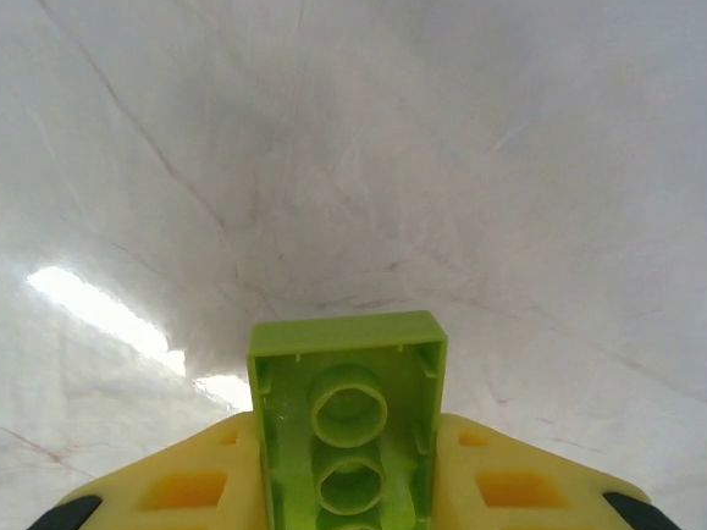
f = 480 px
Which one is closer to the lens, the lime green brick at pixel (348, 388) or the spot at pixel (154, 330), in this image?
The lime green brick at pixel (348, 388).

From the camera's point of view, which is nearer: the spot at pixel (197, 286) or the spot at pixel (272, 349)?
The spot at pixel (272, 349).

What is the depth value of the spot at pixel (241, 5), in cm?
8.9cm.

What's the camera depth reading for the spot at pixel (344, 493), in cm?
8.4cm.

